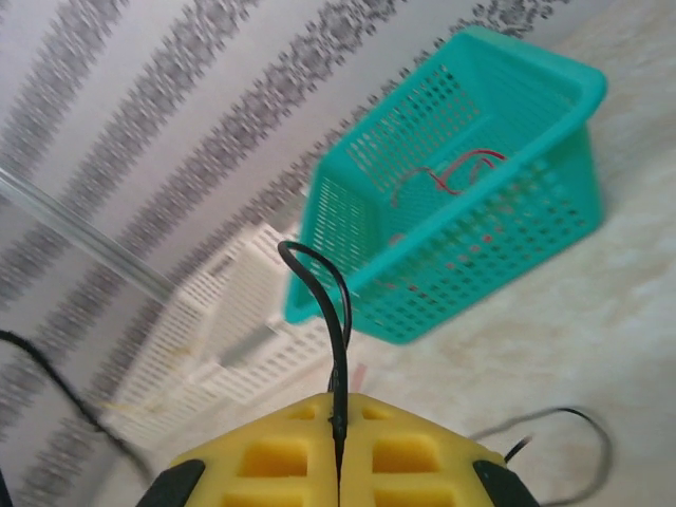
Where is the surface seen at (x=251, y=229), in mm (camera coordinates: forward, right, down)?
(760, -158, -52)

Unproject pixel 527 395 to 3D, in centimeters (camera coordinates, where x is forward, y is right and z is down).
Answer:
(25.3, 11.6, 8.4)

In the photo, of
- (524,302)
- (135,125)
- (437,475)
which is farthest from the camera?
(135,125)

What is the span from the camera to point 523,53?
317 mm

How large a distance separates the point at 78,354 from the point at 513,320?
819mm

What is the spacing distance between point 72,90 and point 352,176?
0.516 m

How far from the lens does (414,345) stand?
35.7 cm

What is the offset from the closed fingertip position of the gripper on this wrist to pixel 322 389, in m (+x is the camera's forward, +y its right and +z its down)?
(0.320, -0.016, 0.095)

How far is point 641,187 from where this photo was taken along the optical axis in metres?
0.291

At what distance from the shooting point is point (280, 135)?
688 millimetres

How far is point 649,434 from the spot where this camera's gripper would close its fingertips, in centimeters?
18.7

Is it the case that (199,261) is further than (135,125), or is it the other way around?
(199,261)

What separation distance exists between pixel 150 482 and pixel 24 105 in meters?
0.677

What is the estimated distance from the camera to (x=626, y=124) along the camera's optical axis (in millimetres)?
343

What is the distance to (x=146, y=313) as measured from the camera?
0.936 meters

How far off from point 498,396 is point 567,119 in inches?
6.76

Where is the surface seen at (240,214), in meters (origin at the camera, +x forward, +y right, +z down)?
(0.813, -0.191, -0.084)

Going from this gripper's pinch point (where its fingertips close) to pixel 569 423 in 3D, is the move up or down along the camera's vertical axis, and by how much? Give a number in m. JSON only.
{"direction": "down", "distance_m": 0.055}

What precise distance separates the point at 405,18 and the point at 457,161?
211 millimetres

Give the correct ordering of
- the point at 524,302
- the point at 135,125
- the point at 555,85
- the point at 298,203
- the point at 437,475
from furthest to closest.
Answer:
1. the point at 135,125
2. the point at 298,203
3. the point at 524,302
4. the point at 555,85
5. the point at 437,475

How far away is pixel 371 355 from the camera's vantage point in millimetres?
392

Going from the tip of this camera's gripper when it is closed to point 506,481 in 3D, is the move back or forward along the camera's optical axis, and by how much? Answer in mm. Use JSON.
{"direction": "back", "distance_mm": 35}

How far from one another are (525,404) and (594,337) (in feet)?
0.188

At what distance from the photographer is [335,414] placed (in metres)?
0.079

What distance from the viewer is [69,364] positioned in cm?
78.0

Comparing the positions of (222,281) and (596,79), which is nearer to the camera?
(596,79)

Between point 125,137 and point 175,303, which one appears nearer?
point 125,137
